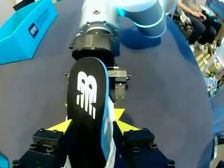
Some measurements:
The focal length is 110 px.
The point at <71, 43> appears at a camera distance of 14.3 inches.
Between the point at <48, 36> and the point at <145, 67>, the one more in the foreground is the point at <145, 67>.
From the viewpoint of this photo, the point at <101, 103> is 4.3 inches away.
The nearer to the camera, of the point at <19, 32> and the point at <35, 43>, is the point at <19, 32>.
